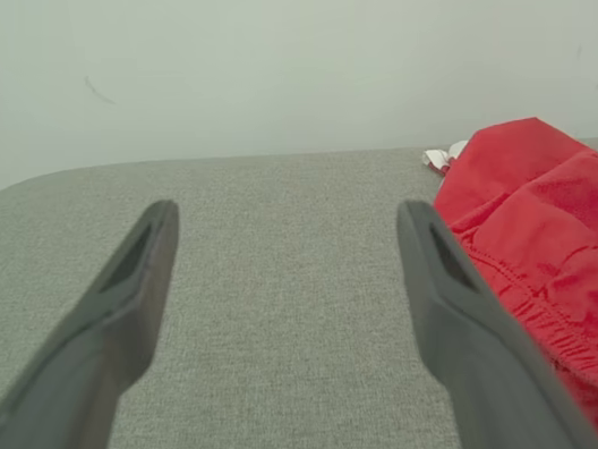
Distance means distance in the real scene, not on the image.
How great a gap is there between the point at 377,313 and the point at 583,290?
0.10 meters

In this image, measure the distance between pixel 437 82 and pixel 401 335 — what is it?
1.311 ft

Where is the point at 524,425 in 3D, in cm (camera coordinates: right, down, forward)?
(2.7, 2.4, 6.6)

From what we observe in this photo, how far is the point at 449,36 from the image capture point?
0.57m

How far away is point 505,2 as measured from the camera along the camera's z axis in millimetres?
556

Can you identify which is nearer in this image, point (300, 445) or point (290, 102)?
point (300, 445)

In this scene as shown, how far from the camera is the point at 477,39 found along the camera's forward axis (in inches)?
22.64

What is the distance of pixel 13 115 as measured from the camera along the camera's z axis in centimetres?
61.2

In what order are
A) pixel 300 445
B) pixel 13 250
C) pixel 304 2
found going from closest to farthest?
1. pixel 300 445
2. pixel 13 250
3. pixel 304 2

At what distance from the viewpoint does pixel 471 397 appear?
2.98 inches

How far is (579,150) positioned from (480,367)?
12.75 inches

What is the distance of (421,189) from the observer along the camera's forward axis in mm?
393

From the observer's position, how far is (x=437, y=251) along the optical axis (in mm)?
94

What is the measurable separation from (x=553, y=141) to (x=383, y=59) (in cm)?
28.1

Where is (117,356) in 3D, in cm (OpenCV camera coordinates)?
(-2.6, 1.9, 7.9)

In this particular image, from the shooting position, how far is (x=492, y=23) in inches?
22.30

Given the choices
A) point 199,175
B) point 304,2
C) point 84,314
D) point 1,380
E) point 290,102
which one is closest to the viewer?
point 84,314

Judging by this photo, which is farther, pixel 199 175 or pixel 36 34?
pixel 36 34

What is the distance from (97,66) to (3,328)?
0.36 meters

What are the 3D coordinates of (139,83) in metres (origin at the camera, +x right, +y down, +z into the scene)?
(-0.177, -0.158, 0.595)

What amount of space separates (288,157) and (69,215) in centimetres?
18.6

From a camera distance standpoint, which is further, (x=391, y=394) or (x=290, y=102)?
(x=290, y=102)

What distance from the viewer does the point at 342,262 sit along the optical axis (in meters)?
0.33
